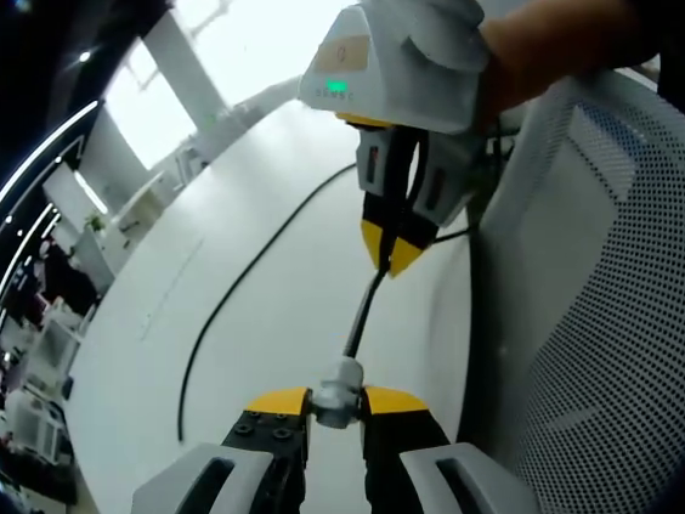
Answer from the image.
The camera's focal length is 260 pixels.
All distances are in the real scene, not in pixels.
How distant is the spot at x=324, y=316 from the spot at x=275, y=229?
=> 23.2 cm
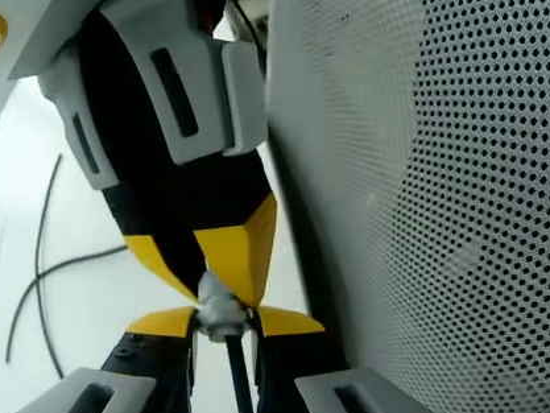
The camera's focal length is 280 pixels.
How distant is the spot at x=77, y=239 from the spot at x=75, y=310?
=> 9.4 cm
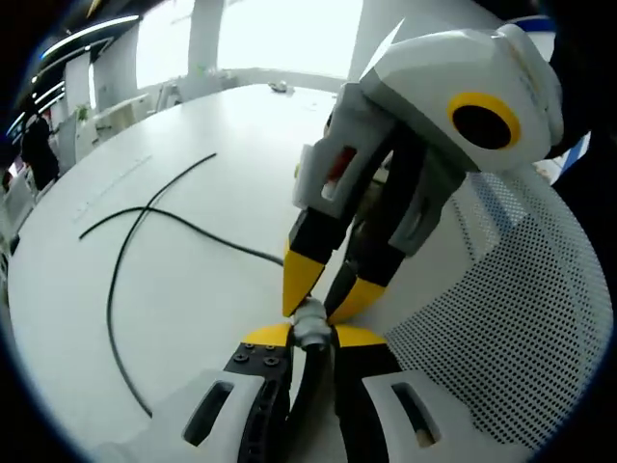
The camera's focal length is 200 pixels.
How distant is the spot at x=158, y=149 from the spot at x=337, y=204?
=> 63.5 cm
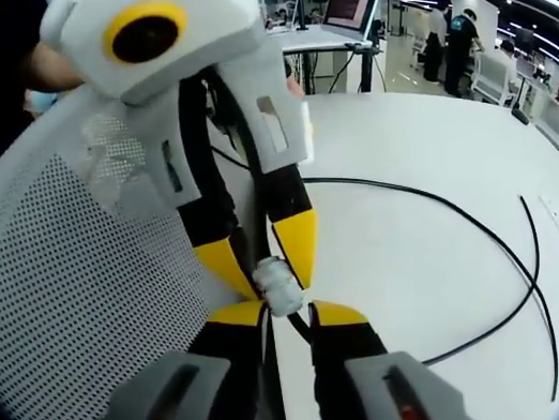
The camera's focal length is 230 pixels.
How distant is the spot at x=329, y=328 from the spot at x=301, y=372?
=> 12.2 cm
